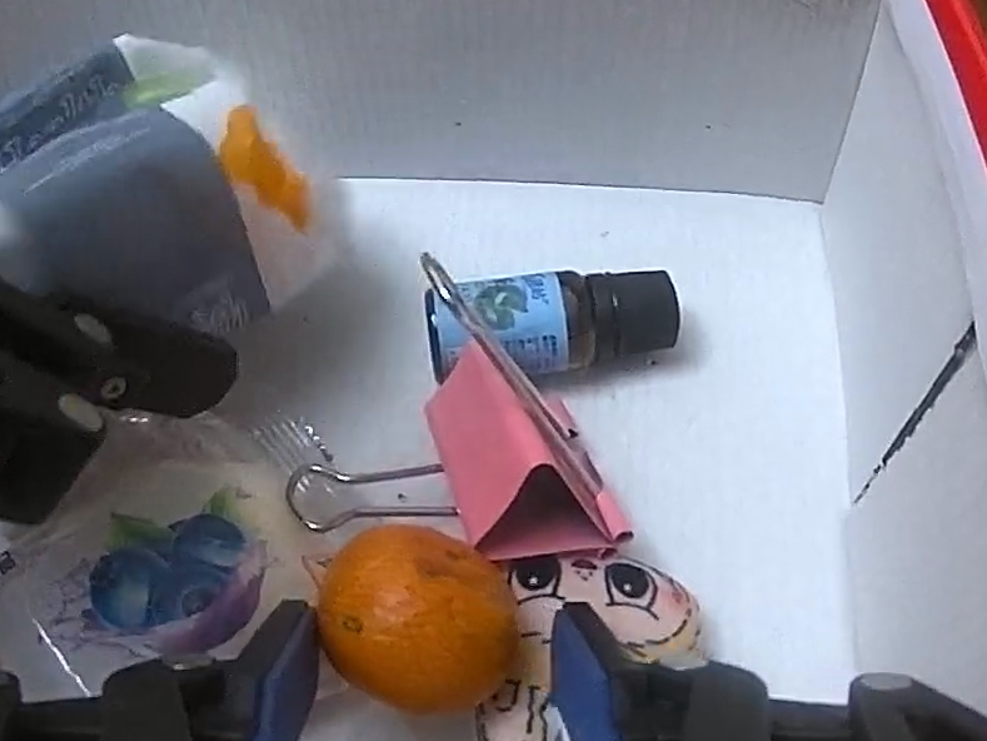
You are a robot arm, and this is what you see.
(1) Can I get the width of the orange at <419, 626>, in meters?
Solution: 0.032 meters.
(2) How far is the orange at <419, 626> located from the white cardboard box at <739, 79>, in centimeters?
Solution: 17.0 centimeters.
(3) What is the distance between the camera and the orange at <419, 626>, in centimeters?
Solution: 13.4 centimeters.
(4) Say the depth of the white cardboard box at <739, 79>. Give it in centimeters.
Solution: 22.5 centimeters.
